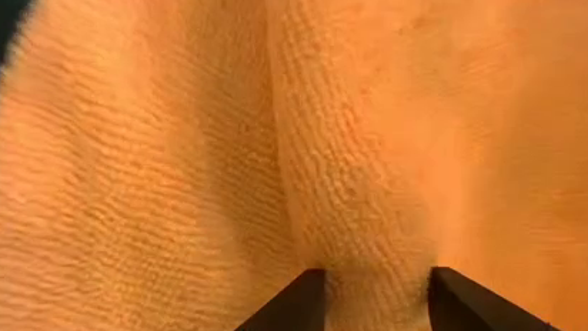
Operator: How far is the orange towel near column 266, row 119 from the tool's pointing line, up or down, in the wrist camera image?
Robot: up 3.8cm
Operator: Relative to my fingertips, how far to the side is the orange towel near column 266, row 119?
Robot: left 2.9cm
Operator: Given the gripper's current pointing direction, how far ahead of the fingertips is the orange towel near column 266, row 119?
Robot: 1.3cm
